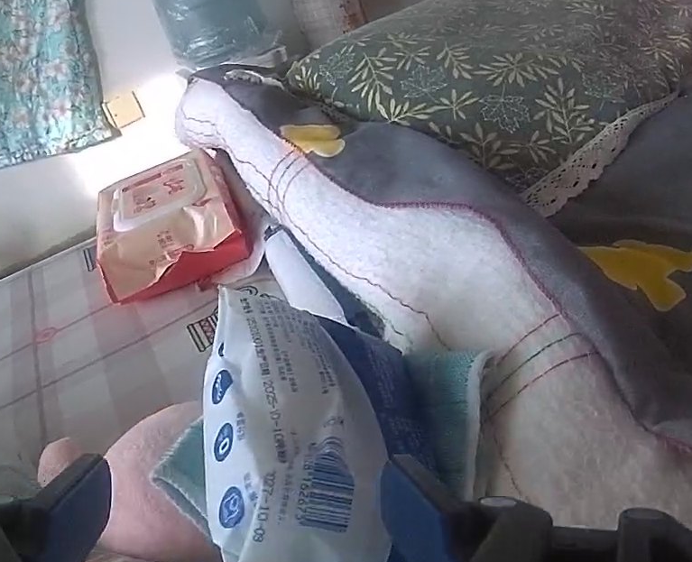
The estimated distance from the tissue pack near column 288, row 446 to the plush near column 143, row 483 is 2.5 in.
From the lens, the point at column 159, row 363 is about 17.0 in away.
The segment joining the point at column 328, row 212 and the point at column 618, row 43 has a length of 11.9 in.
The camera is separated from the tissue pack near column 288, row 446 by 8.1 in.
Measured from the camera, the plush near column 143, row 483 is 9.0 in away.
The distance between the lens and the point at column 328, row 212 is 15.2 in.
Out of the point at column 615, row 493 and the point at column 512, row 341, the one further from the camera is the point at column 512, row 341.
